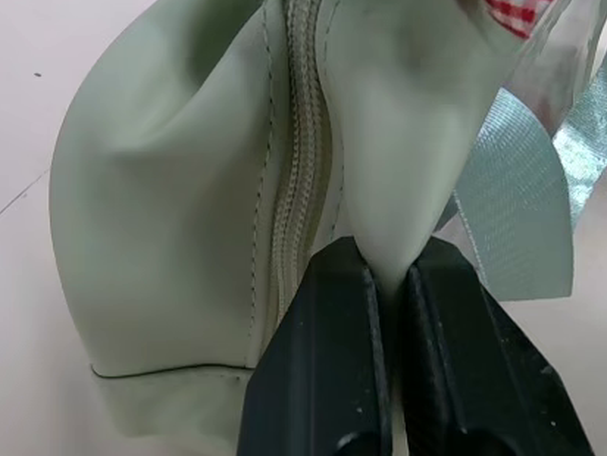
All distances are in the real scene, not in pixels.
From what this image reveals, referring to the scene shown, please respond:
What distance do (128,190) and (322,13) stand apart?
51 millimetres

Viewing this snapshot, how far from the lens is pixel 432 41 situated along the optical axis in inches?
3.02

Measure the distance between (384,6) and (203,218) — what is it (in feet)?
0.17

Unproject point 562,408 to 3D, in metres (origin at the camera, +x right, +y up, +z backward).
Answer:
(0.028, -0.020, -0.062)

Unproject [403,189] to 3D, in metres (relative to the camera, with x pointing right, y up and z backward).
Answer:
(0.014, 0.005, -0.079)

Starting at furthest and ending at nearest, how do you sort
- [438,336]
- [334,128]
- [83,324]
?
[83,324], [334,128], [438,336]

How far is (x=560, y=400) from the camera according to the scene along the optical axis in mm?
62

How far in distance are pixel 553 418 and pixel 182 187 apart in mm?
73

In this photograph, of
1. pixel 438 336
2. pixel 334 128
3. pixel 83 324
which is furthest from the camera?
pixel 83 324

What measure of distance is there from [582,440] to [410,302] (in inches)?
0.98

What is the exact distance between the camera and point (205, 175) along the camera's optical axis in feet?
0.34

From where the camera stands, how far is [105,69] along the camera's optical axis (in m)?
0.12

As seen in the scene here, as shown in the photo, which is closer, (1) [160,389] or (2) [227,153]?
(2) [227,153]

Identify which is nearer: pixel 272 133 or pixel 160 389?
pixel 272 133

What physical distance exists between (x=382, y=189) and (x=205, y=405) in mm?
80

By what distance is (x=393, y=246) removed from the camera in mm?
80

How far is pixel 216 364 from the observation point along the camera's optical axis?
12.8 centimetres

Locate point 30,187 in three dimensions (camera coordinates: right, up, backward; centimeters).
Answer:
(-13.1, 2.0, -28.2)

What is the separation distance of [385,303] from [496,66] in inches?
1.41

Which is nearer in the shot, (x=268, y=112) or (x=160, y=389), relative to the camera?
(x=268, y=112)

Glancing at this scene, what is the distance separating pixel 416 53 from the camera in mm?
78

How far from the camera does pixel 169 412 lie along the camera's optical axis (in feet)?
0.47

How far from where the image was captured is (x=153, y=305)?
0.399 ft
